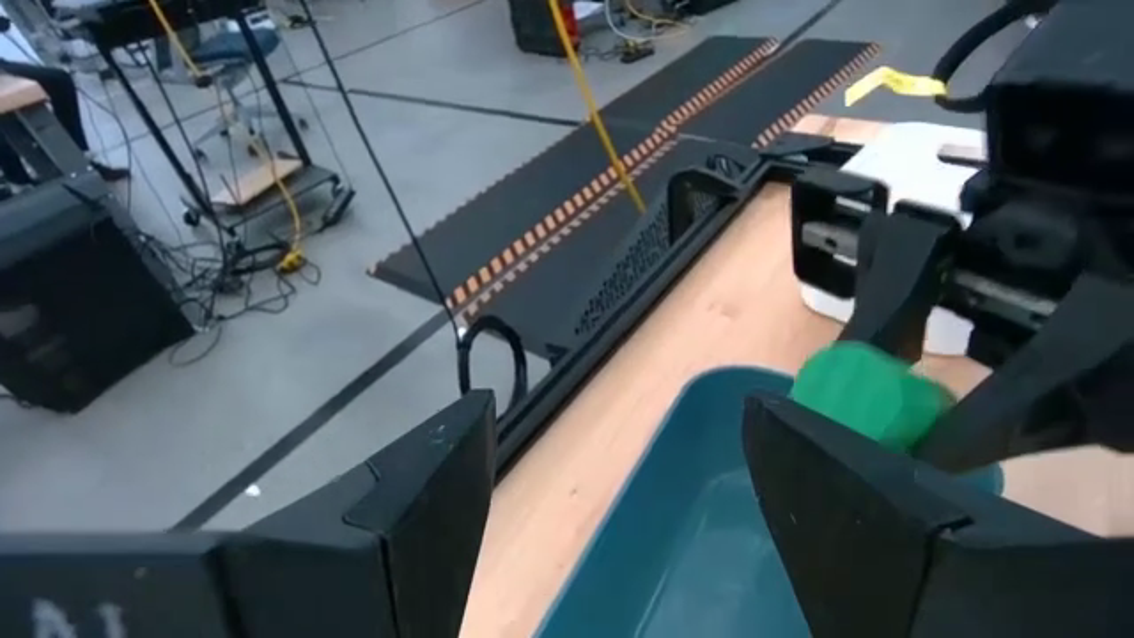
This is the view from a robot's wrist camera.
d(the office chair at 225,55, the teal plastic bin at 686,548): 282.6 centimetres
